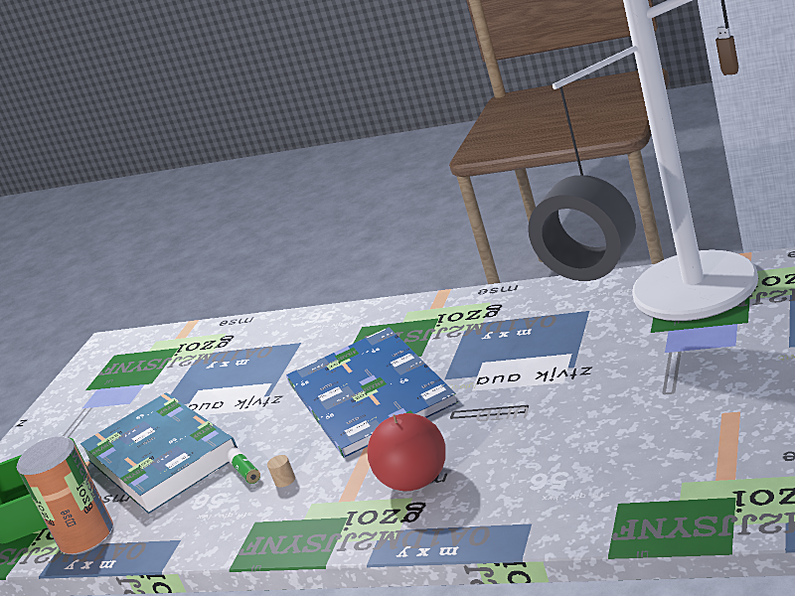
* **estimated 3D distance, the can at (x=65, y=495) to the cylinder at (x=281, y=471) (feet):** 0.8
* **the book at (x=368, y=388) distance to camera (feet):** 4.9
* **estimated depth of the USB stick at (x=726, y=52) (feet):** 4.3
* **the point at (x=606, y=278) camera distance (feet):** 5.2
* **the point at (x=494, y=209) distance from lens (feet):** 11.8
